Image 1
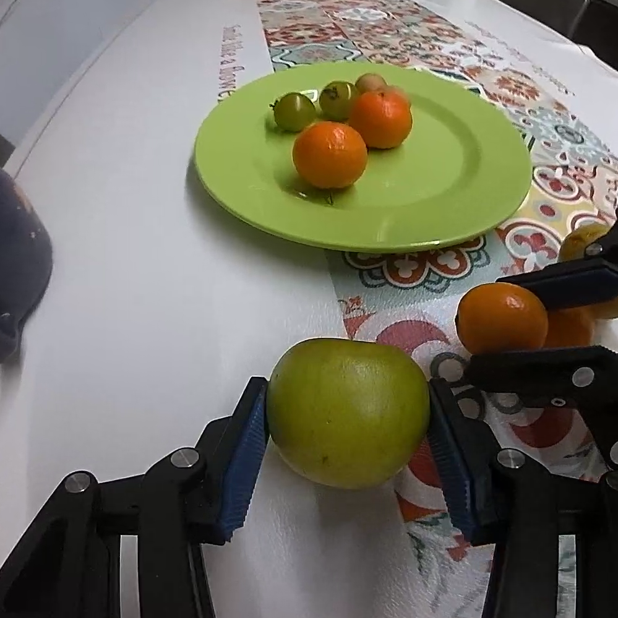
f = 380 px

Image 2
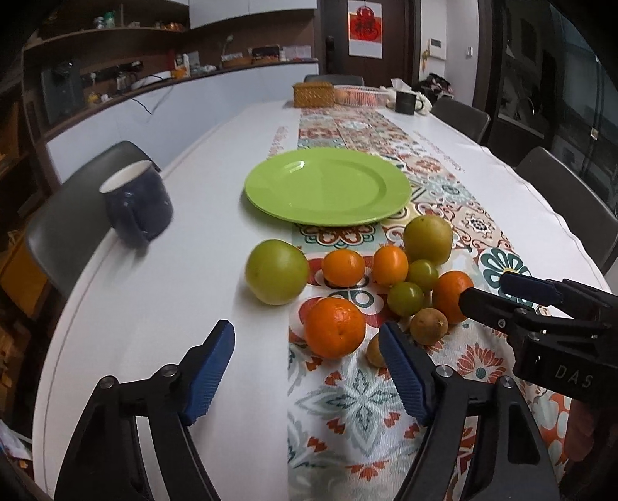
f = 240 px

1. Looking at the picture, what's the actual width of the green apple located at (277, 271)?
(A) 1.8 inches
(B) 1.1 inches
A
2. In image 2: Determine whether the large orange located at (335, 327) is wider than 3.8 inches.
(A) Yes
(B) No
B
